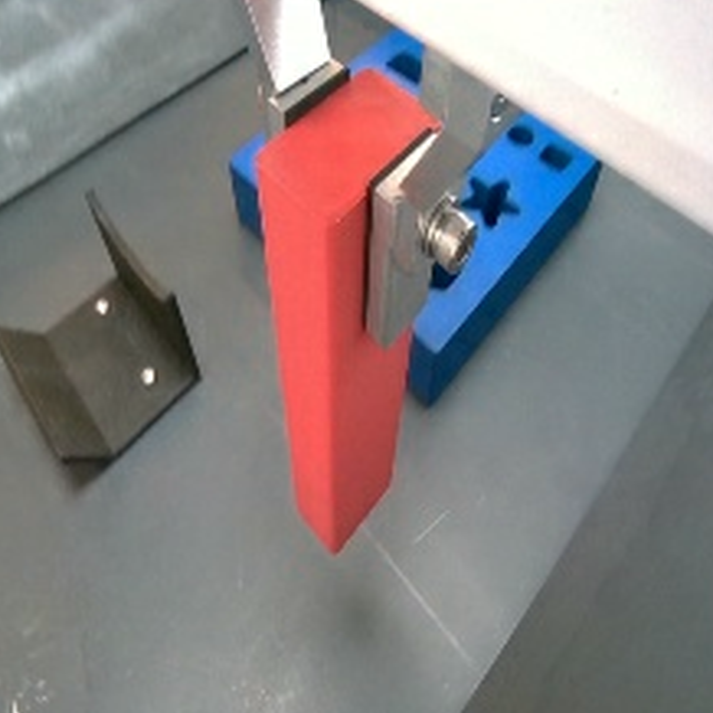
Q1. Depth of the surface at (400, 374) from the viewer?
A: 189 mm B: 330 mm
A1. A: 189 mm

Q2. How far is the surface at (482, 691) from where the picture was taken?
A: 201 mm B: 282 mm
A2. B: 282 mm

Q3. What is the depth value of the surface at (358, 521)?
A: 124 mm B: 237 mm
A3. B: 237 mm

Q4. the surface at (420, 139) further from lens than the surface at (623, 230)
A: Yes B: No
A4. B: No

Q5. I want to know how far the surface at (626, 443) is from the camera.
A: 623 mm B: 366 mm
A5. B: 366 mm

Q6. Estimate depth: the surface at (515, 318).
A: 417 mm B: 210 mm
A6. A: 417 mm

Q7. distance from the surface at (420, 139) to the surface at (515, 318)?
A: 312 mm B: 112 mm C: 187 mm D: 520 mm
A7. A: 312 mm

